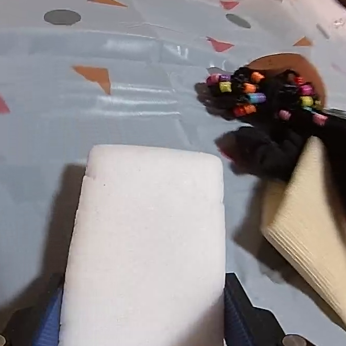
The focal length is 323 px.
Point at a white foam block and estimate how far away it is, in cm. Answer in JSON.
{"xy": [144, 263], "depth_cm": 10.9}
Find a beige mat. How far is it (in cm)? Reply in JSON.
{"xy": [317, 247], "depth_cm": 14.8}
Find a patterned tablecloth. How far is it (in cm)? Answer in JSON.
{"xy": [24, 121], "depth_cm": 16.3}
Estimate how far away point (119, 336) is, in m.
0.098
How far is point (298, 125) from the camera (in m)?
0.192
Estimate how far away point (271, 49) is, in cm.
29.5
